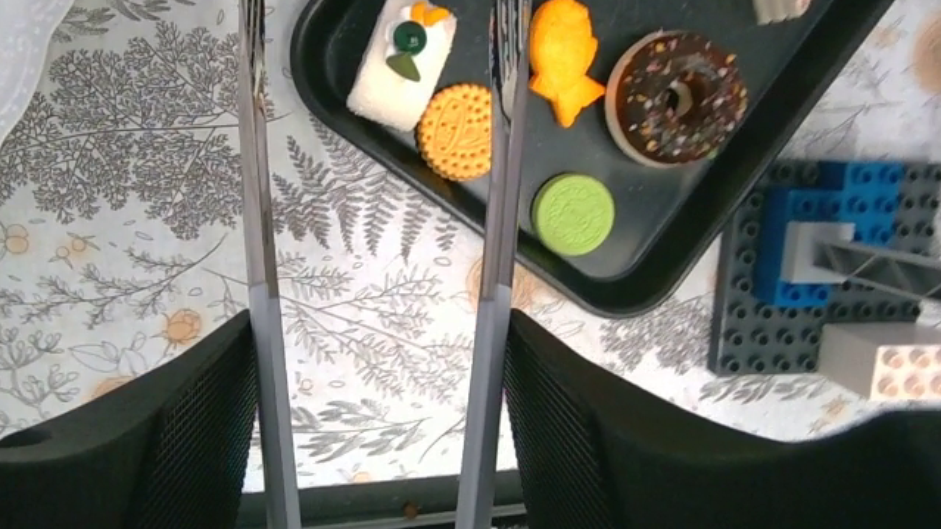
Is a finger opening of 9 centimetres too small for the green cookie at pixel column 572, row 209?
No
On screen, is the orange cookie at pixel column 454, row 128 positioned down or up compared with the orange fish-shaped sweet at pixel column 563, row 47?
Down
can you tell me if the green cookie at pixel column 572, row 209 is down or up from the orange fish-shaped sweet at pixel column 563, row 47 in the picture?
Down
